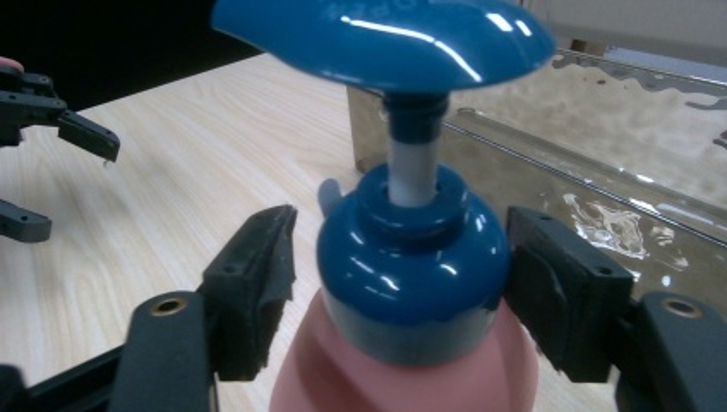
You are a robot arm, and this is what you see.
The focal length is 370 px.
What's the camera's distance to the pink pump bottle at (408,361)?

Its depth is about 6.1 centimeters.

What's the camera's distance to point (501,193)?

Its depth is about 19.8 centimeters.

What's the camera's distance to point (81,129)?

Its depth is about 26.6 centimeters.

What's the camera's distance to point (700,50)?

Its depth is about 120.2 centimeters.

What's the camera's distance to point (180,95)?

Its depth is about 45.9 centimeters.

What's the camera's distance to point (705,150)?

Its depth is about 24.6 centimeters.

